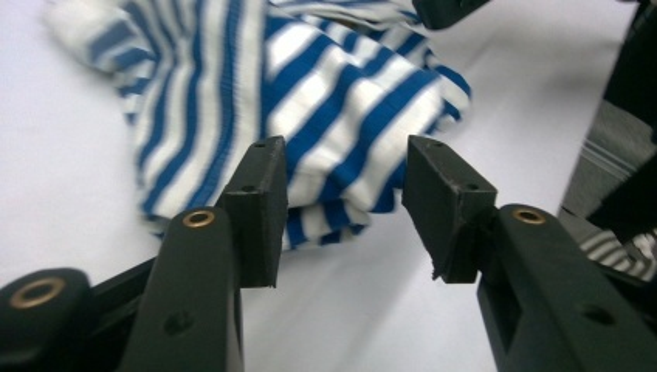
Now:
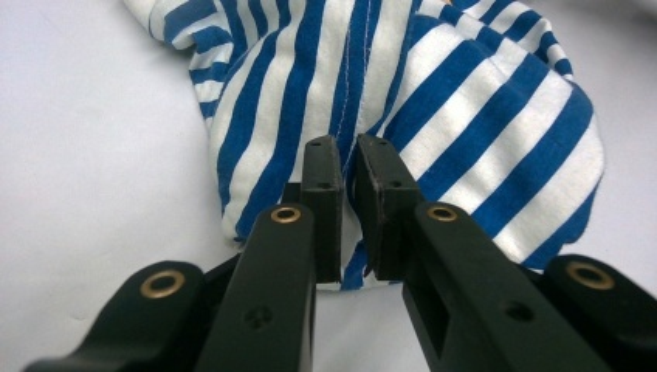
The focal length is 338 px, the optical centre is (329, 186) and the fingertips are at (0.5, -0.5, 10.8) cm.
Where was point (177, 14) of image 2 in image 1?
[101, 43]
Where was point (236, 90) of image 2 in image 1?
[154, 98]
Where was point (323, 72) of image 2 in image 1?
[209, 69]
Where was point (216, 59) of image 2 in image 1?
[137, 75]
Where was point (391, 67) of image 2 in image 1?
[256, 53]
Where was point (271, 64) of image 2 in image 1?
[177, 71]
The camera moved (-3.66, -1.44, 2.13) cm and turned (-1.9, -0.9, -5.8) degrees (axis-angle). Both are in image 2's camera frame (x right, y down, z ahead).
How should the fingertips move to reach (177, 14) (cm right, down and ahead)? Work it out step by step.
Match in image 1: (101, 43)
Lens distortion: small
With the camera's turn undone = (101, 43) rotated by (1.9, 0.9, 5.8) degrees = (121, 9)
Shift in x = 121 - 177 = -56 px
Pixels from centre = 121 - 329 = -208 px
Depth = (focal length × move right - pixels from centre × move ahead) / shift = (338 × (-3.66) - (-208) × 2.13) / (-56) = (-1237.08 - (-443.04)) / (-56) = -794.04 / (-56) = 14.2 cm
Right of the camera = (x - centre x) × depth / focal length = (177 - 329) × 14.2 / 338 = -6.4 cm
Down from the camera = (y - centre y) × depth / focal length = (14 - 186) × 14.2 / 338 = -7.2 cm
Offset = (right, down, depth) - fingertips = (-6.4, -7.2, 14.2) - (0.5, -0.5, 10.8) = (-6.9, -6.7, 3.4) cm
Between the fingers? no
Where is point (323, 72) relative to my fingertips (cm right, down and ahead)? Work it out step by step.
Match in image 1: (209, 69)
Lens distortion: small
With the camera's turn undone = (209, 69) rotated by (1.9, 0.9, 5.8) degrees = (227, 46)
Shift in x = 227 - 323 = -96 px
Pixels from centre = 227 - 329 = -102 px
Depth = (focal length × move right - pixels from centre × move ahead) / shift = (338 × (-3.66) - (-102) × 2.13) / (-96) = (-1237.08 - (-217.26)) / (-96) = -1019.82 / (-96) = 10.6 cm
Right of the camera = (x - centre x) × depth / focal length = (323 - 329) × 10.6 / 338 = -0.2 cm
Down from the camera = (y - centre y) × depth / focal length = (72 - 186) × 10.6 / 338 = -3.6 cm
Offset = (right, down, depth) - fingertips = (-0.2, -3.6, 10.6) - (0.5, -0.5, 10.8) = (-0.7, -3.1, -0.2) cm
Between the fingers? no
